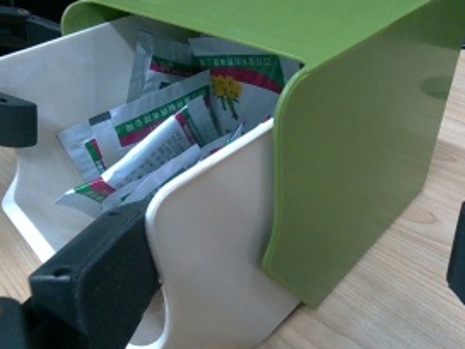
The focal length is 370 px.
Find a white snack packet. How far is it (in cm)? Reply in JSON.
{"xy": [100, 141], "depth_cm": 18.4}
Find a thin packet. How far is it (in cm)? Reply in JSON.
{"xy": [164, 64], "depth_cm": 19.3}
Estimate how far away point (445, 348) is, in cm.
17.1
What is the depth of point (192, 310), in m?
0.108
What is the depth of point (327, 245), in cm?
16.4
